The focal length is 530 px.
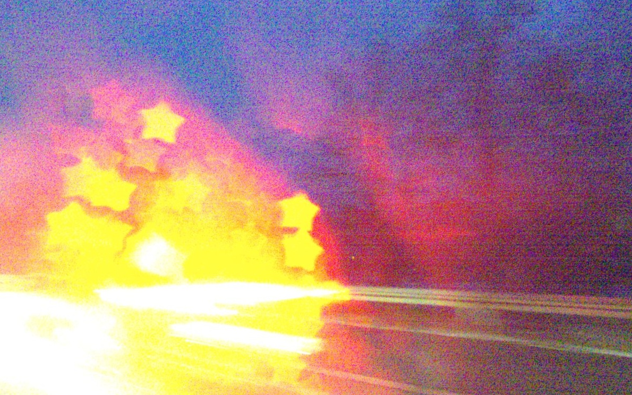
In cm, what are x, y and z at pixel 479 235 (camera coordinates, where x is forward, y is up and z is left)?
(2942, -212, -918)

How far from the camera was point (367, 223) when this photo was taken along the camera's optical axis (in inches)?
1219

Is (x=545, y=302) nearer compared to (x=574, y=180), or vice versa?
(x=545, y=302)

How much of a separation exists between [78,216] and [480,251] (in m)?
44.2

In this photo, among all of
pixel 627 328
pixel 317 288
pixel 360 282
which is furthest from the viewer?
pixel 627 328

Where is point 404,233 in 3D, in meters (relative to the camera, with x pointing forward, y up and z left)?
(33.04, -2.22, -5.60)

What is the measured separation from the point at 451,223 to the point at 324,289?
24189 millimetres

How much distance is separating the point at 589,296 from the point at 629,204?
20119 mm

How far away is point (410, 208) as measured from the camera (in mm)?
29461

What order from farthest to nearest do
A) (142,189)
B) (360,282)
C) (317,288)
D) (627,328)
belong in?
(142,189) > (627,328) > (360,282) > (317,288)

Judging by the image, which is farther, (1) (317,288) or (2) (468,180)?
(2) (468,180)

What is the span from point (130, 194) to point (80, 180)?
10245mm

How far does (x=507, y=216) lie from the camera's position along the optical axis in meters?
25.0

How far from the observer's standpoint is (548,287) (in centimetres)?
842

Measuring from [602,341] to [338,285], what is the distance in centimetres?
608

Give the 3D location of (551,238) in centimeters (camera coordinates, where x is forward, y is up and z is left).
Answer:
(2588, -199, -1168)

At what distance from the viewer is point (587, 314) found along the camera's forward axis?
317 inches

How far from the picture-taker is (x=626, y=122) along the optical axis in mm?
23944

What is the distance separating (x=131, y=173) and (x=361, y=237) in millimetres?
39451

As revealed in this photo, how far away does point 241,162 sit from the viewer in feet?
133

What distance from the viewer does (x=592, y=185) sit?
24034 millimetres

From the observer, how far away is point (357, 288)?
3.78 metres

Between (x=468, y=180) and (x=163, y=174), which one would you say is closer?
(x=468, y=180)
